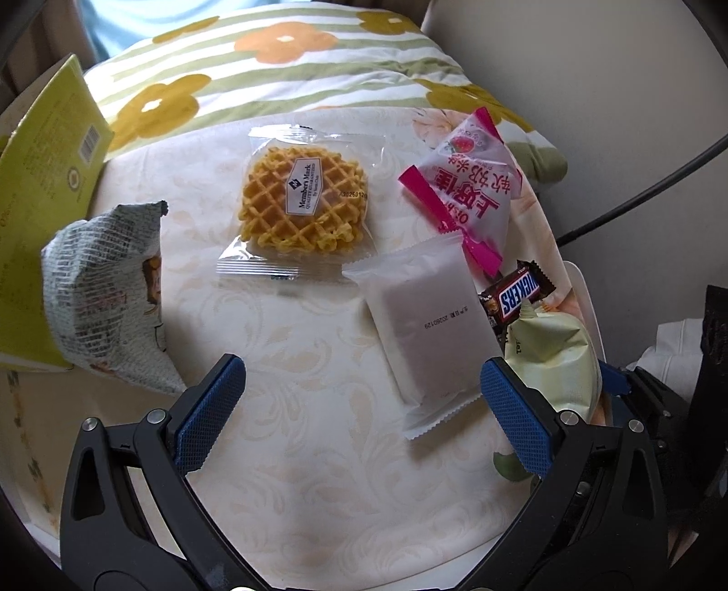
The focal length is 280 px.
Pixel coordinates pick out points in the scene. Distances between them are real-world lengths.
What's the distance between the spot at pixel (x=272, y=387) and the spot at pixel (x=207, y=426)? A rough figure will do.
Answer:
Approximately 8 centimeters
The spot at pixel (x=344, y=452) and the spot at pixel (x=405, y=138): which one is nearer to the camera?
Answer:
The spot at pixel (x=344, y=452)
Please tell me the depth of the spot at pixel (x=198, y=192) as seen from the camera. A rough figure will do.
Answer:
Approximately 18 centimeters
Looking from the camera, how much further away is the spot at pixel (x=251, y=166) than the spot at pixel (x=301, y=456)? A rough figure will do.
Answer:
Approximately 6 centimeters
What's the distance to the spot at pixel (x=272, y=387) from the camera position? A rough figure will do.
Answer:
Approximately 15 centimeters
Camera-to-spot at pixel (x=207, y=426) range? A rough figure will do.
Answer:
Approximately 7 centimeters
